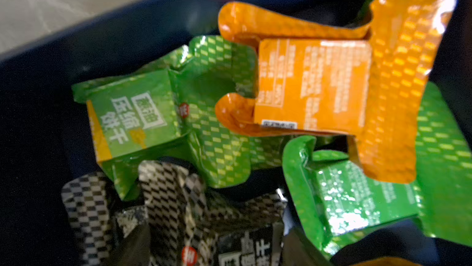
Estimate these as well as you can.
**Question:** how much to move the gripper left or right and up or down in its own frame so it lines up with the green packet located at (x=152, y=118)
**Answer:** 1.0 inches left, 1.9 inches up

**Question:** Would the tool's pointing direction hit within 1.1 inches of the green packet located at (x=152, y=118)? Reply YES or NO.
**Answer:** NO

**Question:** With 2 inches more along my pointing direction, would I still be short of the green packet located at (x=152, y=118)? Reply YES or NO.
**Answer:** NO

